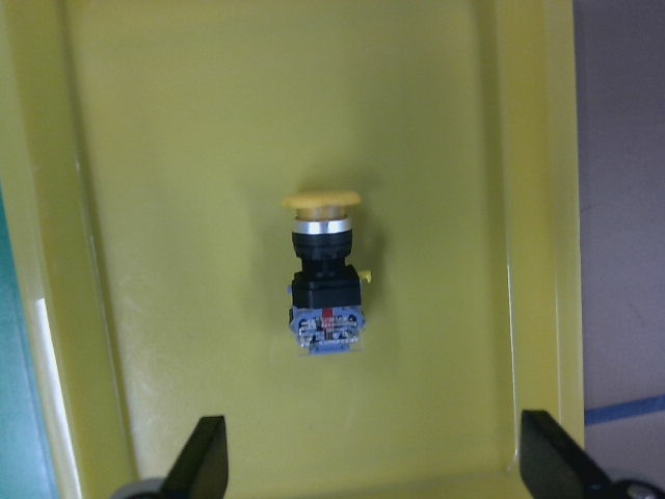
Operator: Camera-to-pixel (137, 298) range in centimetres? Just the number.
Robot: 24.9
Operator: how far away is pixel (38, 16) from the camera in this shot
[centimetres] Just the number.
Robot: 21.9
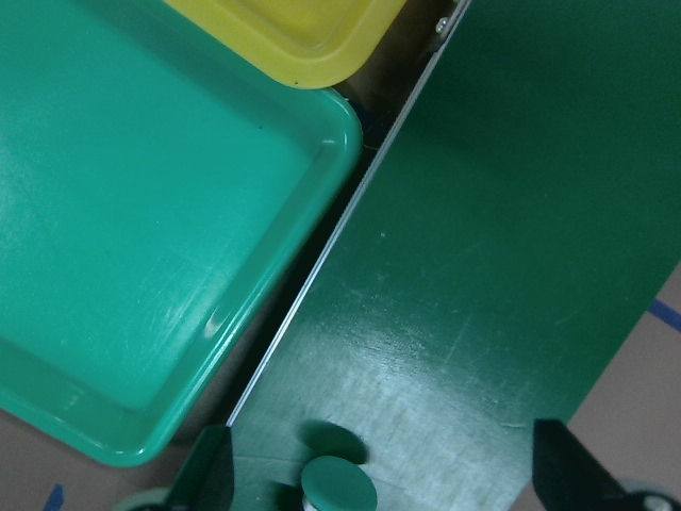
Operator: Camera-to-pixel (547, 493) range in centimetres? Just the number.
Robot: 13.4
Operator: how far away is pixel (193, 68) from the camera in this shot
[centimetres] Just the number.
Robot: 27.0
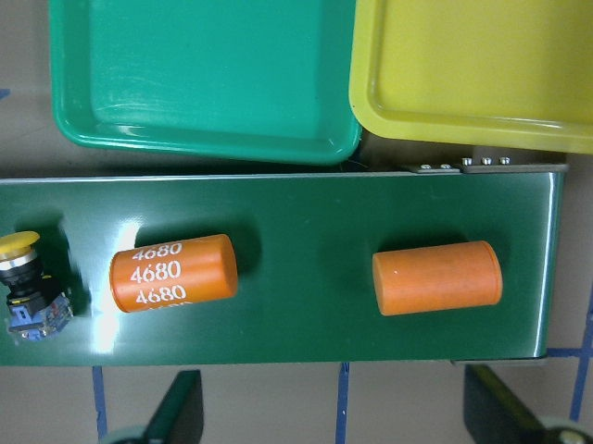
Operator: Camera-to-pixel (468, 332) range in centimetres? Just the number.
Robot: 34.1
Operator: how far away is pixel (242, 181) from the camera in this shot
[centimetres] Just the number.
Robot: 31.9
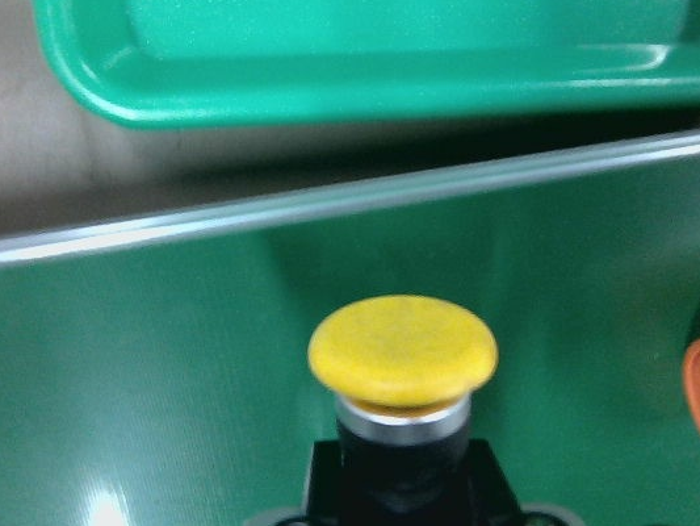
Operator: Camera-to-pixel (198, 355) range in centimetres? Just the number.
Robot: 18.8
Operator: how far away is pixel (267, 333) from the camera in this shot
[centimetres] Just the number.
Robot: 18.9
